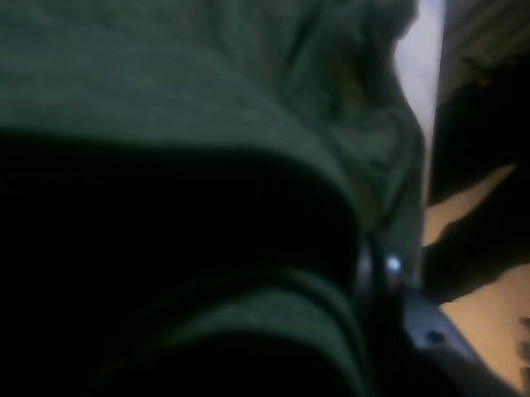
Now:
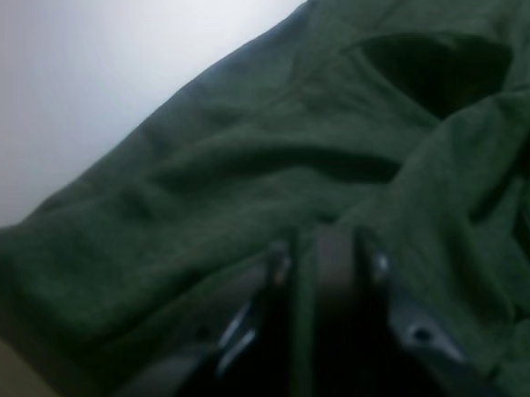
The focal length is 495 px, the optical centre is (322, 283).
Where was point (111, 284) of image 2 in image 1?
out of view
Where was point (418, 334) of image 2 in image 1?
on the gripper
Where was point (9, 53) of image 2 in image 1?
out of view
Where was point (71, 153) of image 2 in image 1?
out of view
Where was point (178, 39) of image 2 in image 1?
out of view
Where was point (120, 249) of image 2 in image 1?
out of view
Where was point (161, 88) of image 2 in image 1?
out of view
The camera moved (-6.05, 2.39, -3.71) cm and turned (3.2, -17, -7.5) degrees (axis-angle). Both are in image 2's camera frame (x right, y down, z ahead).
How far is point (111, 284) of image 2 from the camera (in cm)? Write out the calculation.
Same point in image 1: out of view, so can't triangulate
Estimated depth ~ 12.0 cm
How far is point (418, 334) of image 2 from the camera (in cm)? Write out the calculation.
Same point in image 1: it moves with the camera, so can't triangulate
Estimated depth ~ 8.5 cm
